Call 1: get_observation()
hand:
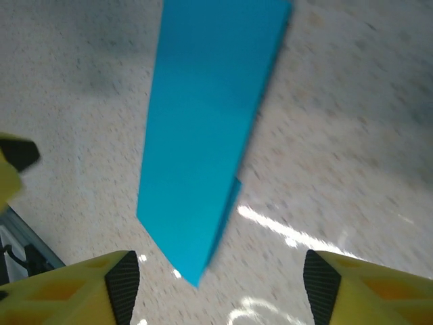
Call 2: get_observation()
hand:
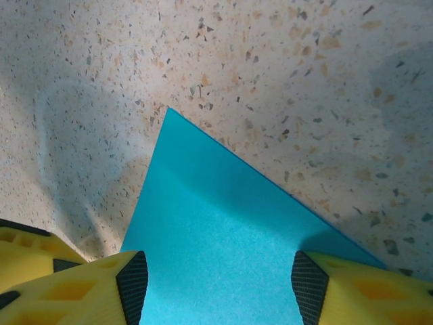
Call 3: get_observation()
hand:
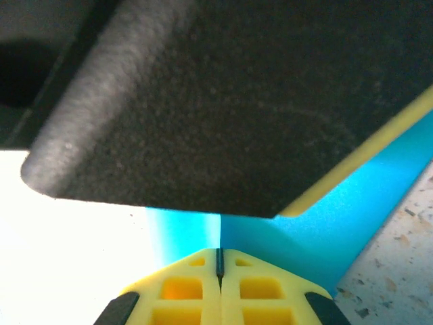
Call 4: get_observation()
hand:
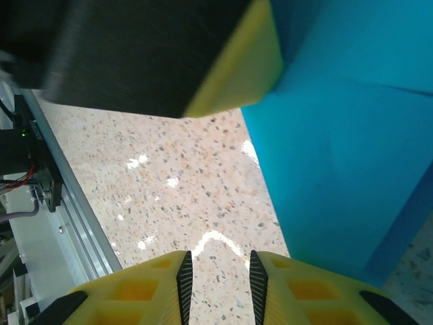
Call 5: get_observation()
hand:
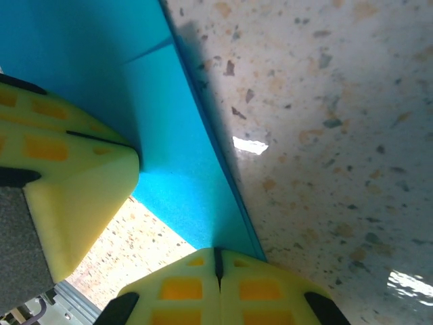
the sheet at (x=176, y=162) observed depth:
8.0 cm
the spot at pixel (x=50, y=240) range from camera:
6.3 cm
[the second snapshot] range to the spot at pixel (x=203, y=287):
12.3 cm
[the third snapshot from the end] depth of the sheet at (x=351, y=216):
7.6 cm
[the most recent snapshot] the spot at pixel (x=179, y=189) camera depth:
8.7 cm
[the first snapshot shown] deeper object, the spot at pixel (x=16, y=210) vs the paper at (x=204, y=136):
the spot at pixel (x=16, y=210)
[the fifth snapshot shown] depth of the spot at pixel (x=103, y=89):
8.3 cm
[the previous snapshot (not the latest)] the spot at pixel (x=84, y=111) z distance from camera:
24.3 cm
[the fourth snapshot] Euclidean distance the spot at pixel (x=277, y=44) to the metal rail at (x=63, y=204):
35.8 cm
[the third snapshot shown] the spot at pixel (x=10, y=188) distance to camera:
22.4 cm
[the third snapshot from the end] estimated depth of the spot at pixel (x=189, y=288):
7.0 cm
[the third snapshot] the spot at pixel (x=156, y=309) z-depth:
5.6 cm
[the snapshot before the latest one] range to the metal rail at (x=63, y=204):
34.6 cm
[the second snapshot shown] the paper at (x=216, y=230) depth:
11.1 cm
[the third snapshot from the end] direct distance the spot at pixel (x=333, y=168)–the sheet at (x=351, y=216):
4.5 cm
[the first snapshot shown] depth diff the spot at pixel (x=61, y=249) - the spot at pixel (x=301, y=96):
27.0 cm
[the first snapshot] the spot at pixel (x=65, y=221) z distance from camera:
36.8 cm
